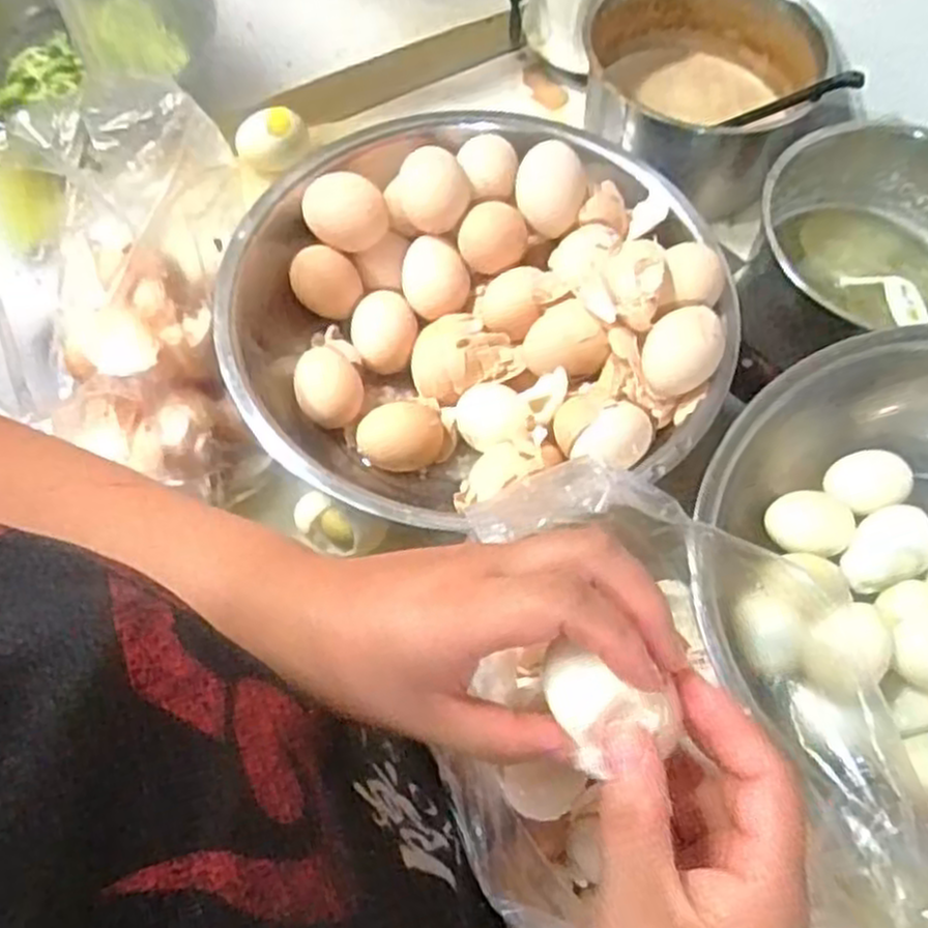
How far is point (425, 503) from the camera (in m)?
0.459
